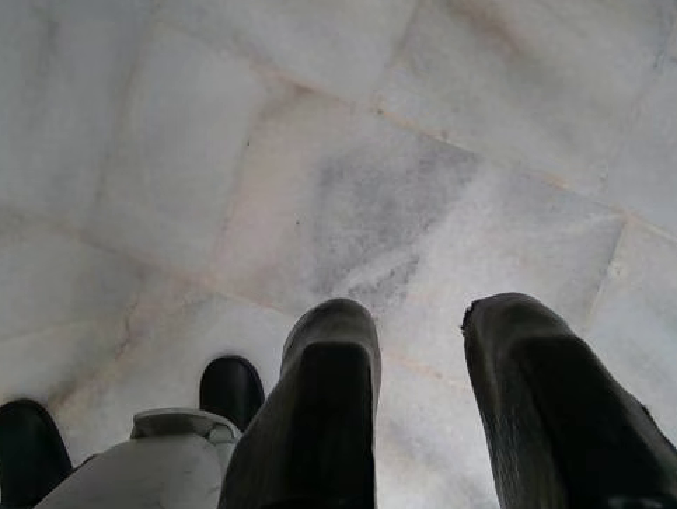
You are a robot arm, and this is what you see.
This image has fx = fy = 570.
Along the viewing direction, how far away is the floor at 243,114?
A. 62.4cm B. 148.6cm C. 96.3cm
A
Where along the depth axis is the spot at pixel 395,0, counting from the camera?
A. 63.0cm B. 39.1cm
A
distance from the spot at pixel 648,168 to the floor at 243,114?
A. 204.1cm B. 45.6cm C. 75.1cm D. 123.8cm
B
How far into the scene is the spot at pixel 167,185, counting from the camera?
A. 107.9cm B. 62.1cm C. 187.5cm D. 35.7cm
B
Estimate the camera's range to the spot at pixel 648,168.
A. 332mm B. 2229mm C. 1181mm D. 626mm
D
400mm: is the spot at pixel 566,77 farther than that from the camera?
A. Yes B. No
A
